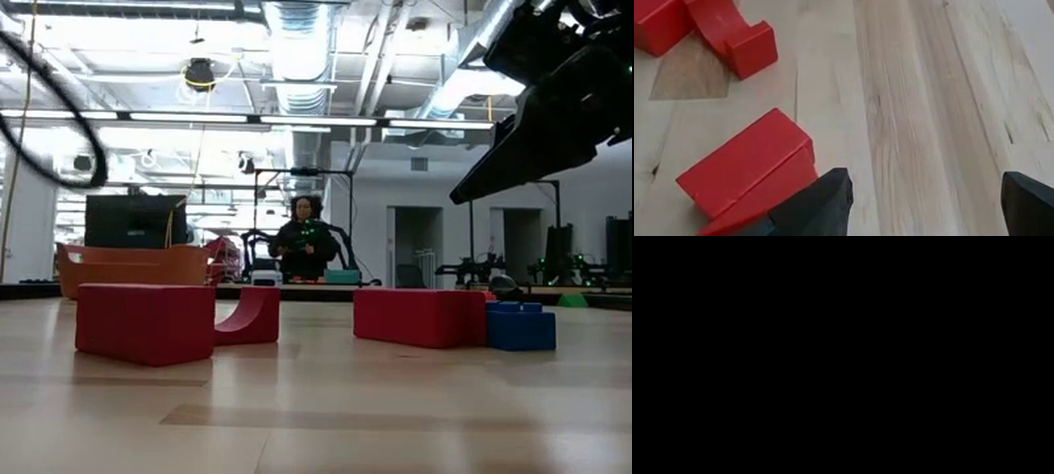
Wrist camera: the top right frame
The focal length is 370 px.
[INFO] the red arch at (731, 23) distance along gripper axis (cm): 16.2
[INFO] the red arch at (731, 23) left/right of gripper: left
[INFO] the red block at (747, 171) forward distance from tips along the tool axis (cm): 6.4
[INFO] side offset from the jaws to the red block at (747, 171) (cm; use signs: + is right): -8.2
